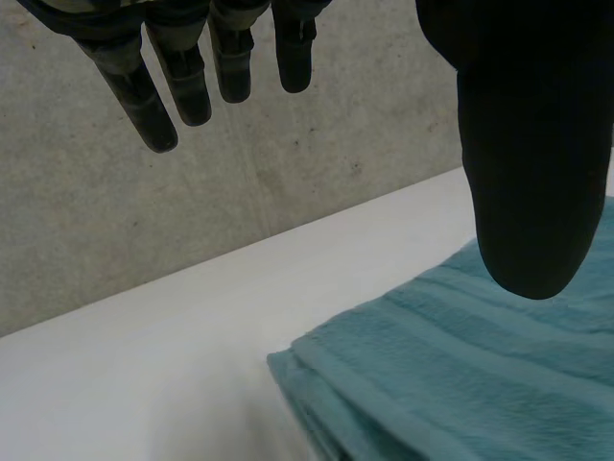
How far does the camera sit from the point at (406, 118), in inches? 30.8 inches
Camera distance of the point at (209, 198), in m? 0.650 metres
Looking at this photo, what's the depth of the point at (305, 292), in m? 0.454 metres
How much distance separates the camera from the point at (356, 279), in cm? 45.5 centimetres
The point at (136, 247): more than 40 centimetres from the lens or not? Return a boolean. true
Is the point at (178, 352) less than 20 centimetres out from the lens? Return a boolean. false
